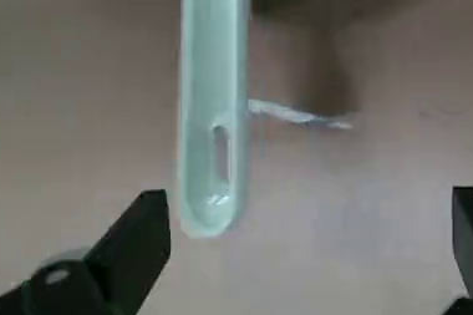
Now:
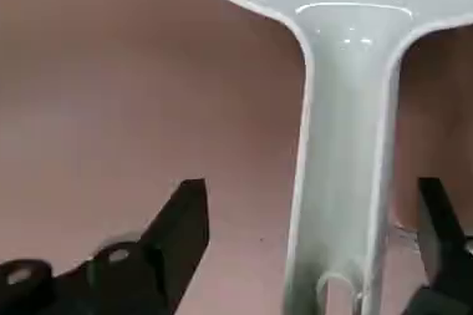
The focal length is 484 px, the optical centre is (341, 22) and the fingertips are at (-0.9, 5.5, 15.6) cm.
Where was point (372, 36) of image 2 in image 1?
out of view
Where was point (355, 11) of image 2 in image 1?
out of view
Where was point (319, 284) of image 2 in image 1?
[209, 136]
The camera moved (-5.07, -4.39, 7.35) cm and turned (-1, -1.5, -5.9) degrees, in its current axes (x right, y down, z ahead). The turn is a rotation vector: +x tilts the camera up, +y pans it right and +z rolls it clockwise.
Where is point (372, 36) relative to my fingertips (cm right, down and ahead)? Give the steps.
In image 1: out of view, so can't triangulate
Depth ~ 15.2 cm
Right of the camera = (x - centre x) * depth / focal length = (372 - 341) * 15.2 / 484 = 1.0 cm
Down from the camera = (y - centre y) * depth / focal length = (36 - 22) * 15.2 / 484 = 0.4 cm
Offset = (right, down, depth) - fingertips = (1.0, 0.4, 15.2) - (-0.9, 5.5, 15.6) = (1.9, -5.1, -0.4) cm
Between the fingers? no
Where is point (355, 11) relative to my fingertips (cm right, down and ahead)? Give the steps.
In image 1: out of view, so can't triangulate
Depth ~ 15.9 cm
Right of the camera = (x - centre x) * depth / focal length = (355 - 341) * 15.9 / 484 = 0.5 cm
Down from the camera = (y - centre y) * depth / focal length = (11 - 22) * 15.9 / 484 = -0.4 cm
Offset = (right, down, depth) - fingertips = (0.5, -0.4, 15.9) - (-0.9, 5.5, 15.6) = (1.4, -5.9, 0.3) cm
Between the fingers? no
